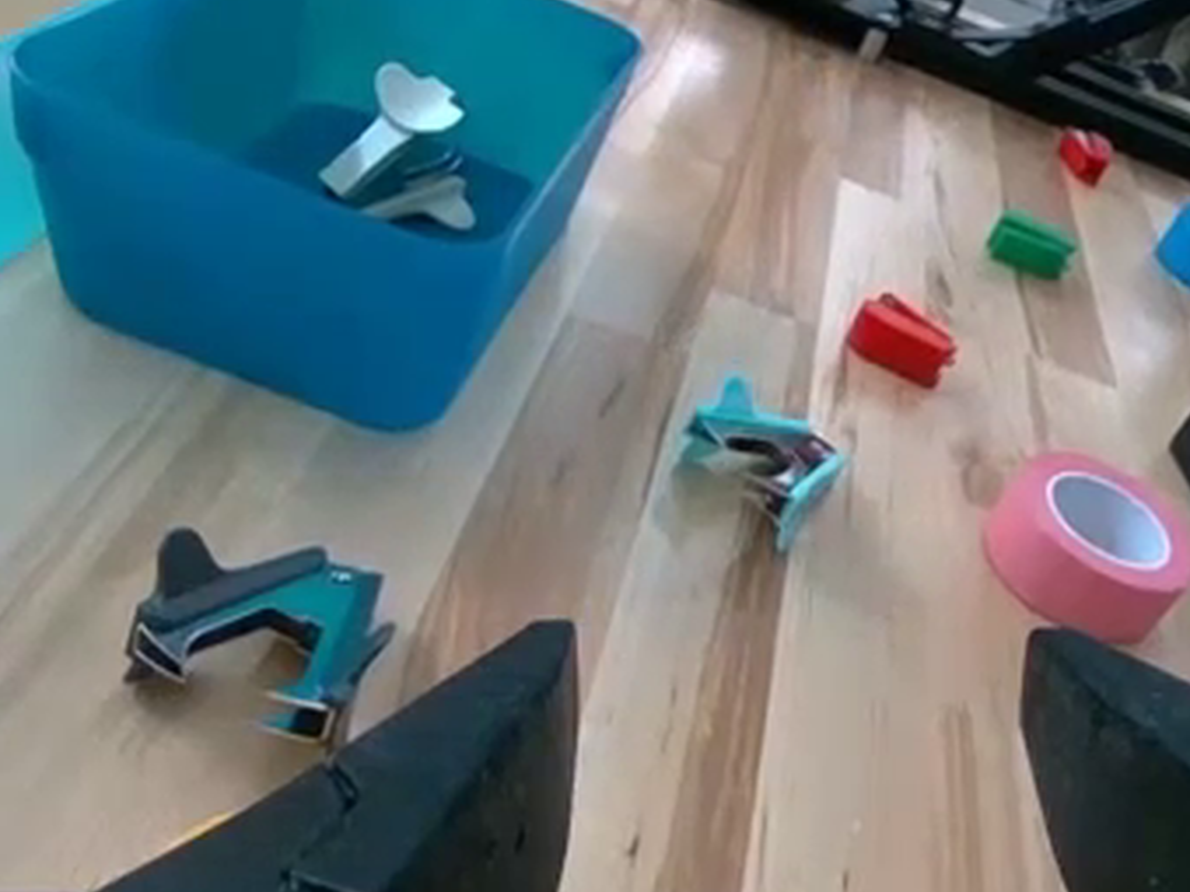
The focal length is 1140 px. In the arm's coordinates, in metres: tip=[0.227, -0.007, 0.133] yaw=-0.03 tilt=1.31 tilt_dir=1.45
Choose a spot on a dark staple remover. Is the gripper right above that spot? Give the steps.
Dark staple remover: pixel (260, 620)
Where the gripper would land: below the picture
Gap right in the picture ≈ -0.071 m
Gap up in the picture ≈ 0.099 m
Picture right, in the arm's axes = (cos(yaw), sin(yaw)) = (cos(-0.03), sin(-0.03)) = (1.000, -0.030)
Picture up, in the arm's axes = (-sin(yaw), cos(yaw)) = (0.030, 1.000)
Move = gap right · picture right + gap up · picture up = -0.071 · (1.000, -0.030) + 0.099 · (0.030, 1.000) = (-0.068, 0.101) m
New position = tip + move = (0.227, -0.007) + (-0.068, 0.101) = (0.159, 0.094) m
Distance to move = √((-0.068)² + 0.101²) = 0.122 m
Lined up (within 0.02 m)? 0.122 ≥ 0.02, so no
